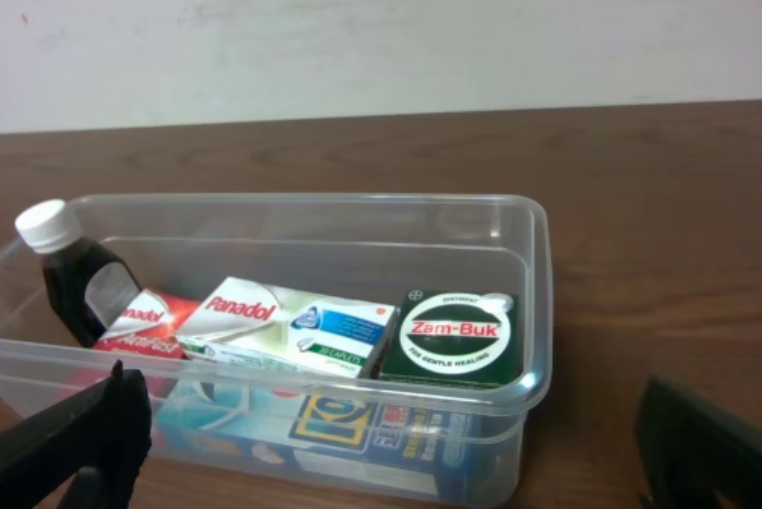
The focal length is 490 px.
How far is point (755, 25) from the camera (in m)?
0.48
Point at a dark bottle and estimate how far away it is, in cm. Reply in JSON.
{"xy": [90, 283], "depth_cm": 31.3}
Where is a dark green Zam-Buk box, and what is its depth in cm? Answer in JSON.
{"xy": [454, 348], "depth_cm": 24.0}
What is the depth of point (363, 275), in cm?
33.0
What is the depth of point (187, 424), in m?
0.25
